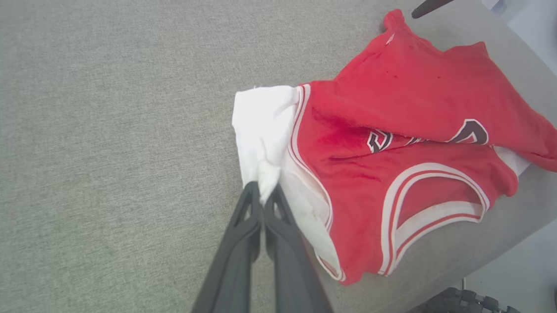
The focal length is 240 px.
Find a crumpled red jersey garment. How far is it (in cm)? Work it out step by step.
Pixel: (401, 148)
Endpoints: (348, 63), (443, 225)
Size in pixels = √((443 − 348)² + (225 − 63)²) = 188 px
Real size ≈ 20.8 cm
Distance from the camera = focal length × real size / size in pixels = 240 × 20.8 / 188 = 26.6 cm
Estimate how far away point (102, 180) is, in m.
0.195
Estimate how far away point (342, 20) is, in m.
0.341
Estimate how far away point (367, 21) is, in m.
0.351
